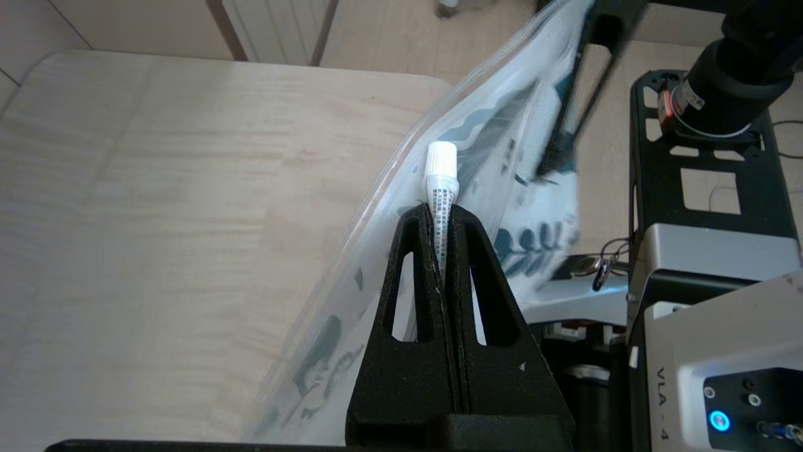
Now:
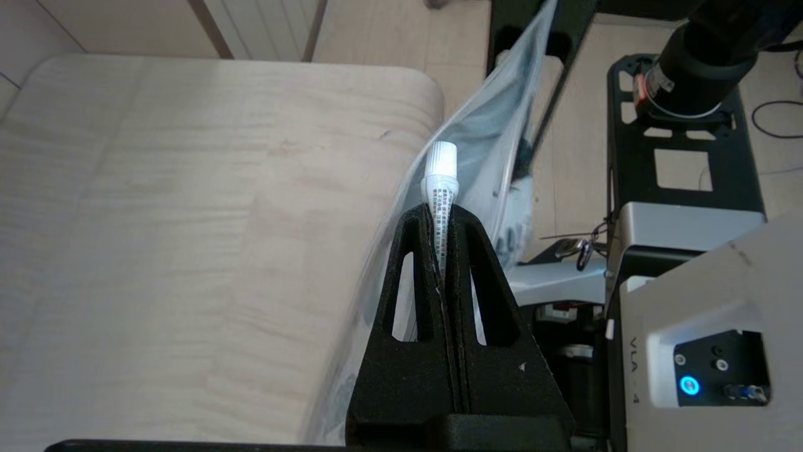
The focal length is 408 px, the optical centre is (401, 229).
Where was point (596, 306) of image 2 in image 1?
[606, 326]
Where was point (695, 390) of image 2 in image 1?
[725, 426]
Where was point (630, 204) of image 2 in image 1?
[655, 226]
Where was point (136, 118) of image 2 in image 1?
[143, 121]
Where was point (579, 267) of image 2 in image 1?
[596, 287]
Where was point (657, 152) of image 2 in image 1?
[684, 171]
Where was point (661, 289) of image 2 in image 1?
[695, 319]
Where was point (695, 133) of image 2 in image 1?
[723, 153]
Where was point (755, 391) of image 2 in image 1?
[792, 431]
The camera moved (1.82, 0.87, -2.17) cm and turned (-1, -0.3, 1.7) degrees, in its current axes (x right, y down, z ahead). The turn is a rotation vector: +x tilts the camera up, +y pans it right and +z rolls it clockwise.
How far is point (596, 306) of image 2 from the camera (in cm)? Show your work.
In image 1: (606, 326)
Lens distortion: small
Without the rotation = (606, 326) rotated by (1, 0.3, -1.7) degrees = (611, 313)
Shift in x = 611 - 596 = 15 px
Pixels from centre = 611 - 401 = 210 px
Depth = (focal length * move right - pixels from centre * move ahead) / shift = (408 * 1.82 - 210 * (-2.17)) / 15 = (742.56 - (-455.7)) / 15 = 1198.26 / 15 = 79.9 cm
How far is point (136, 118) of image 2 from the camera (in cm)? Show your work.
In image 1: (143, 121)
Lens distortion: small
Without the rotation = (143, 121) rotated by (1, 0.3, -1.7) degrees = (142, 121)
Shift in x = 142 - 136 = 6 px, too small to triangulate
Depth by eye: about 33.0 cm
